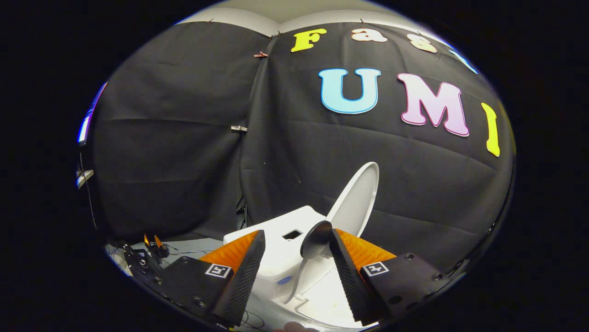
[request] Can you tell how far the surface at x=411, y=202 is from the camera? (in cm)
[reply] 52.6 cm
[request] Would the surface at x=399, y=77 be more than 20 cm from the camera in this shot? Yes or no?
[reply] Yes
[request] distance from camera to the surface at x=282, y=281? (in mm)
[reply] 246 mm
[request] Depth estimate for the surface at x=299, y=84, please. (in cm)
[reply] 80.6 cm
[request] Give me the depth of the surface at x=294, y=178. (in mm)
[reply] 911 mm
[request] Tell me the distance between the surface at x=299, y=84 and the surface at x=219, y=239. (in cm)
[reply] 152.3 cm
